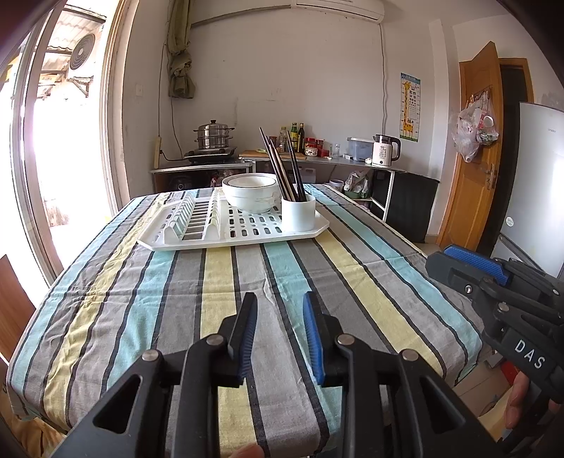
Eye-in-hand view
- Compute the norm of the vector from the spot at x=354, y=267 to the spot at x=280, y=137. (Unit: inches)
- Taking depth into account, the spot at x=354, y=267 and the spot at x=280, y=137 are 63.0 in apart.
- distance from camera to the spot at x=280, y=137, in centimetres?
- The distance from the camera to the spot at x=280, y=137 is 165.2 cm.
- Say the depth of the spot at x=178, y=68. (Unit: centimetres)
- From where the picture was taken, the spot at x=178, y=68 is about 116.4 cm away.
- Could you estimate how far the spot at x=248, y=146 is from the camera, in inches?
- The spot at x=248, y=146 has a depth from the camera of 66.3 in.
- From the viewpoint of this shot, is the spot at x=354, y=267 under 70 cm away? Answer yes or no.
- Yes.
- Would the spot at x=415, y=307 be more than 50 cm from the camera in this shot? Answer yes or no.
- No.
